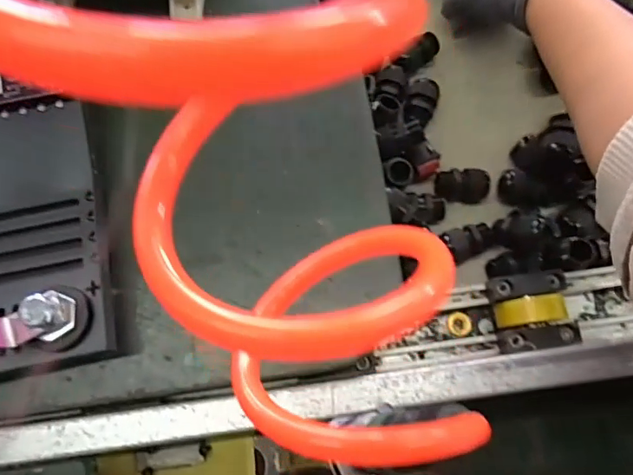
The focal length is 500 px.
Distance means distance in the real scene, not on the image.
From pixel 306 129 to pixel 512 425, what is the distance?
0.95m

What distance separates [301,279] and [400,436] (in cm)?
5.5

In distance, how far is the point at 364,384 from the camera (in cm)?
30.9

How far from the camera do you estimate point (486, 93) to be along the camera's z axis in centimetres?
45.1

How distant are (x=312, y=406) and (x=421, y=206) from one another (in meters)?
0.18

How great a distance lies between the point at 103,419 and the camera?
30.2cm

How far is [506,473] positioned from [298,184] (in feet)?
3.21

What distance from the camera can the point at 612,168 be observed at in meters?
0.28

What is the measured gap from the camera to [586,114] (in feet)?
1.03

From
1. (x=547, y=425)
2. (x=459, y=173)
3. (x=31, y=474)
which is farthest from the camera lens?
(x=547, y=425)

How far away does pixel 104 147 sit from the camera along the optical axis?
0.32 meters

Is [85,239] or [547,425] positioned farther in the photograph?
[547,425]

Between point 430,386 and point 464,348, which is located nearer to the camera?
point 430,386

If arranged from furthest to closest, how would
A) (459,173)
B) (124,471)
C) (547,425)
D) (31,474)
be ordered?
1. (547,425)
2. (459,173)
3. (124,471)
4. (31,474)

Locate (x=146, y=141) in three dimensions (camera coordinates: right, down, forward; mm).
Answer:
(-113, -64, 333)

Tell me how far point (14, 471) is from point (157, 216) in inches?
10.65

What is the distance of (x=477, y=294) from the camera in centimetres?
37.2

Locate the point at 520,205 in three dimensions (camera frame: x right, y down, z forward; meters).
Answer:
(0.165, -0.026, 0.404)

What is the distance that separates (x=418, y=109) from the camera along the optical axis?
426 millimetres

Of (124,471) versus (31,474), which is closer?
(31,474)

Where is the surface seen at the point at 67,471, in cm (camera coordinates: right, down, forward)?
(-14.7, 13.8, 29.5)

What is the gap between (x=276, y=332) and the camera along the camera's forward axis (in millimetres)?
96

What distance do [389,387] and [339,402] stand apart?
32 millimetres
